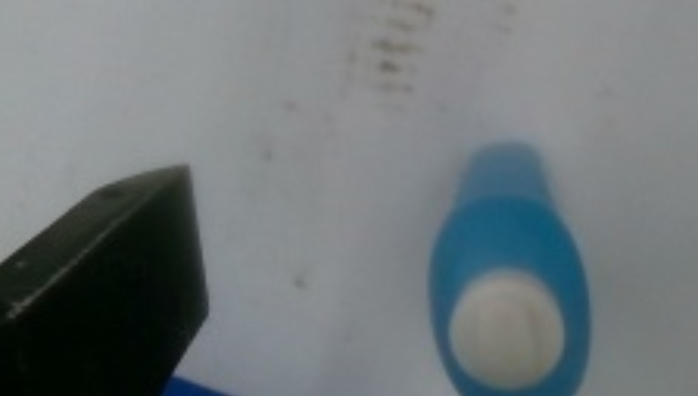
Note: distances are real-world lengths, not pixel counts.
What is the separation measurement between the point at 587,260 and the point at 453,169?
3.55 inches

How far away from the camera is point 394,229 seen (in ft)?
1.27

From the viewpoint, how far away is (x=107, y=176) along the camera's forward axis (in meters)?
0.42

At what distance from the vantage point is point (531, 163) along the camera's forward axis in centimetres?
35.3

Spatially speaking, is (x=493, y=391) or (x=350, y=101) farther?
(x=350, y=101)

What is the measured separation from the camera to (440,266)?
215 millimetres

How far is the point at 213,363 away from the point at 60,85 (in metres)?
0.19

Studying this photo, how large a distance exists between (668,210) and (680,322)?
65mm

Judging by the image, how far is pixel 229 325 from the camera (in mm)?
422

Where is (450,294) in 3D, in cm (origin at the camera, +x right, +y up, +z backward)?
(3.1, -2.9, -20.1)

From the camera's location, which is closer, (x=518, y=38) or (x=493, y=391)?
(x=493, y=391)

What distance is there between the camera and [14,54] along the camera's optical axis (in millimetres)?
423

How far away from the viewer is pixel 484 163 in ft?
1.15

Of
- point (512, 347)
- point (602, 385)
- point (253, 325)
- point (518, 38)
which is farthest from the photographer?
point (253, 325)

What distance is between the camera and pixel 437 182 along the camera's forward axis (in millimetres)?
376

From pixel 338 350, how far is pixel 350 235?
0.07m

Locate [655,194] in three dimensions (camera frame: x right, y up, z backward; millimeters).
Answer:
(166, 1, -350)

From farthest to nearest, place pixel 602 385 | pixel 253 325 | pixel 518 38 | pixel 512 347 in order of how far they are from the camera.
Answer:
pixel 253 325
pixel 602 385
pixel 518 38
pixel 512 347

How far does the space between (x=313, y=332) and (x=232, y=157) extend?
4.45 inches

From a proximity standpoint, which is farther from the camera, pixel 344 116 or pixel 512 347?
pixel 344 116

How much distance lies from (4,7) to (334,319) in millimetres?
266

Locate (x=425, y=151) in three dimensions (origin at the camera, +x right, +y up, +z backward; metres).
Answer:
(0.043, 0.026, -0.374)

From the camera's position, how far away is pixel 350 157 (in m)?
0.39
